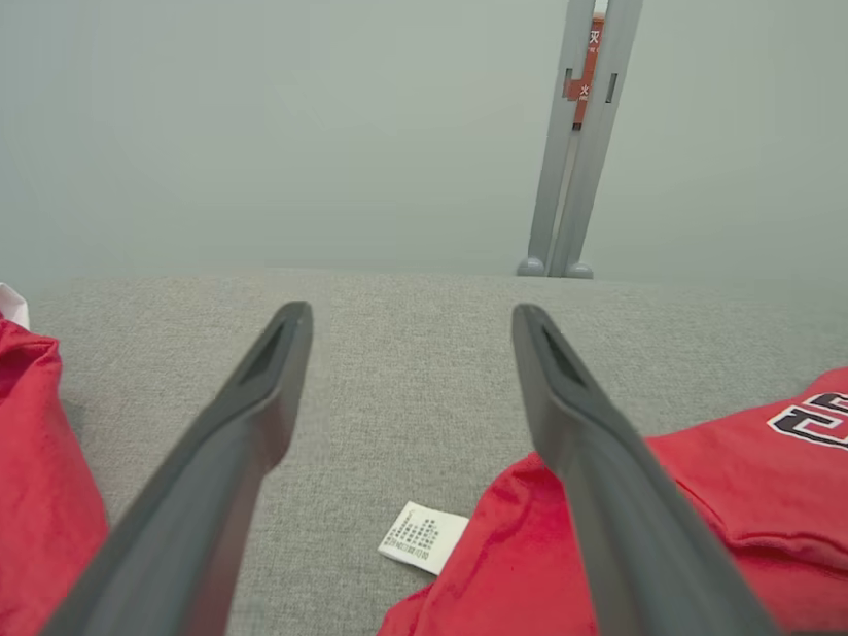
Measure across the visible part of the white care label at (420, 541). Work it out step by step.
True span ≈ 2.3 cm
Endpoints: (412, 564), (432, 509)
Apparent span = sqrt((432 - 412)^2 + (564 - 509)^2) = 59 px
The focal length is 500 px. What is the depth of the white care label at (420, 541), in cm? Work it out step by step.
Depth = focal length * true span / apparent span = 500 * 2.3 / 59 = 19.5 cm
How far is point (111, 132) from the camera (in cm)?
67.4
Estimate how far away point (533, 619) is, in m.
0.177
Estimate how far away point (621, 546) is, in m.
0.062
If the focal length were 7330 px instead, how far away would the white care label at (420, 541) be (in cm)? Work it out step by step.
Depth = focal length * true span / apparent span = 7330 * 2.3 / 59 = 285.7 cm
